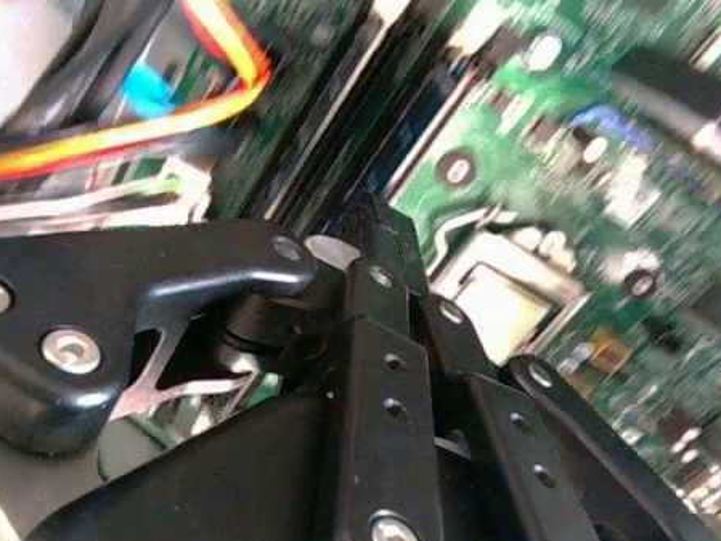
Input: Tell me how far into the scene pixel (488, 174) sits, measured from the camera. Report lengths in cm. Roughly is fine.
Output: 19 centimeters or so.
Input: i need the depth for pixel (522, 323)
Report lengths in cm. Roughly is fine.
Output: Maybe 21 centimeters.
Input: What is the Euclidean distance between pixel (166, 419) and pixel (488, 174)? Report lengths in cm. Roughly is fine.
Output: Close to 14 centimeters.
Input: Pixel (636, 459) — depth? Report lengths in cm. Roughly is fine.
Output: Its depth is about 11 centimeters.
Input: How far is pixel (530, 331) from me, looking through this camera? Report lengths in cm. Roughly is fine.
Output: Maybe 21 centimeters.
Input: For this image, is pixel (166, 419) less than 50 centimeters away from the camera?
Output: Yes.
